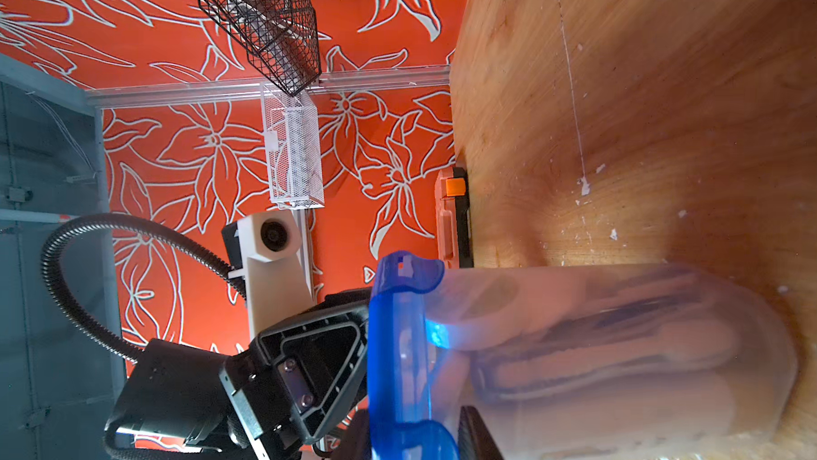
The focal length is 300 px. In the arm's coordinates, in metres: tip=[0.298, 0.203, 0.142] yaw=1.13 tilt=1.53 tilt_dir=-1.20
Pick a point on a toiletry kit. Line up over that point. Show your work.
Toiletry kit: pixel (603, 358)
Where the gripper would land: (441, 423)
Error right in the picture ~ -0.015 m, after correcting for the viewing angle (in raw pixels, the point is right of the landing spot)
Error up in the picture ~ -0.006 m, after correcting for the viewing angle (in raw pixels, the point is above the landing spot)
Picture right, in the arm's axes = (cos(yaw), sin(yaw)) = (cos(1.13), sin(1.13)) = (0.427, 0.904)
Picture up, in the arm's axes = (-sin(yaw), cos(yaw)) = (-0.904, 0.427)
Move = error right * picture right + error up * picture up = -0.015 * (0.427, 0.904) + (-0.006) * (-0.904, 0.427) = (-0.001, -0.016) m
Target = tip + move = (0.298, 0.203) + (-0.001, -0.016) = (0.297, 0.187) m
Distance to move = sqrt((-0.001)**2 + (-0.016)**2) = 0.016 m
Lined up already (within 0.02 m)? 0.016 < 0.02, so yes
